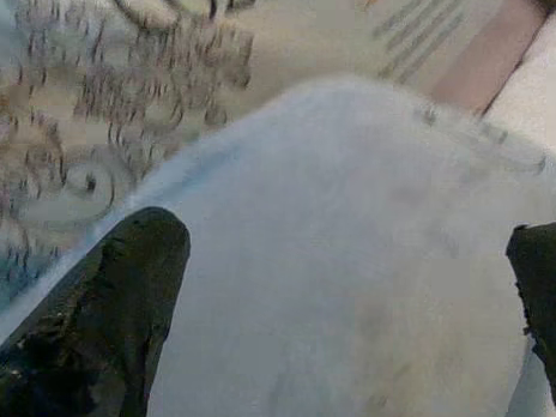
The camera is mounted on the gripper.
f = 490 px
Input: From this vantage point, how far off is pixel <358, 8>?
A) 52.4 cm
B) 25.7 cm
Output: A
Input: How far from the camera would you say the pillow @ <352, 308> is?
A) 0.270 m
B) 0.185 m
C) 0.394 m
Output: B
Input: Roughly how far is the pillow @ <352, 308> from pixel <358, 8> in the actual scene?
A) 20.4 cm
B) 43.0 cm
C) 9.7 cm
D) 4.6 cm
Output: B
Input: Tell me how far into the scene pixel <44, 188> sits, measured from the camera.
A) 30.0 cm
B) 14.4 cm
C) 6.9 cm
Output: A
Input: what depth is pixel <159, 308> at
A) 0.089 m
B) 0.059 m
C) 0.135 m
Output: A
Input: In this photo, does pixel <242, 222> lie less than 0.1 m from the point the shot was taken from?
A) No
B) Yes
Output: A
